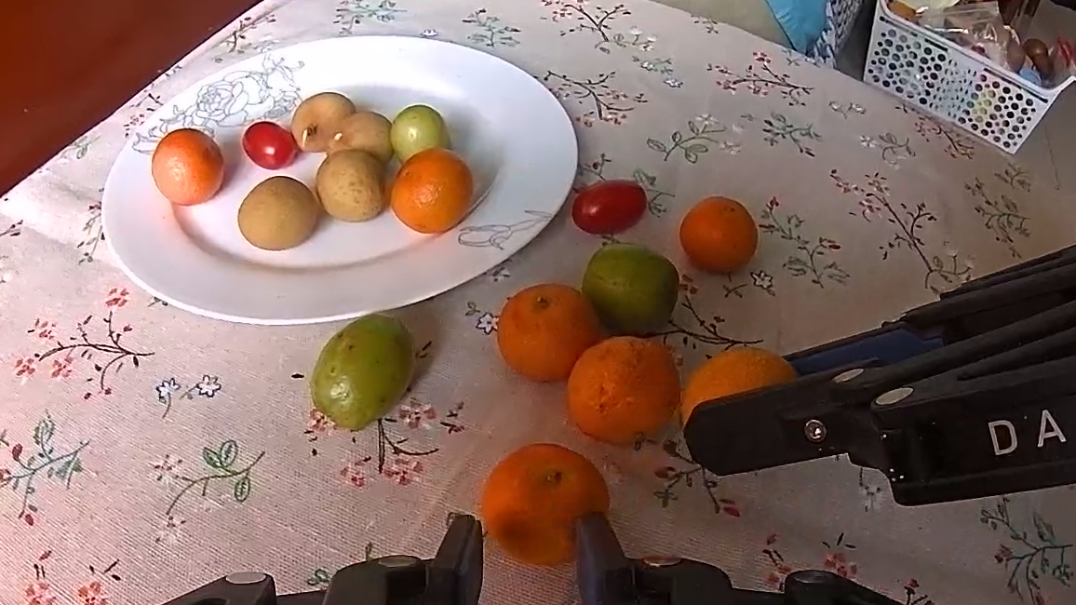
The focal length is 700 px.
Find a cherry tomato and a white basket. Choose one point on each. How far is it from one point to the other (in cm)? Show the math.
Cherry tomato: pixel (614, 206), depth ≈ 26.1 cm
White basket: pixel (909, 59), depth ≈ 103.3 cm
Offset across the image ≈ 81.5 cm
Depth offset = 103.3 − 26.1 = 77.2 cm
Distance = √(offset across the image² + depth offset²) = √(81.5² + 77.2²) = 112.3 cm
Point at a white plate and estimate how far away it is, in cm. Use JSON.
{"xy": [511, 130], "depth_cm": 29.4}
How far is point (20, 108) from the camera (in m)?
0.260
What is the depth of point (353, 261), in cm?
24.1
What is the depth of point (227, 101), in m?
0.299
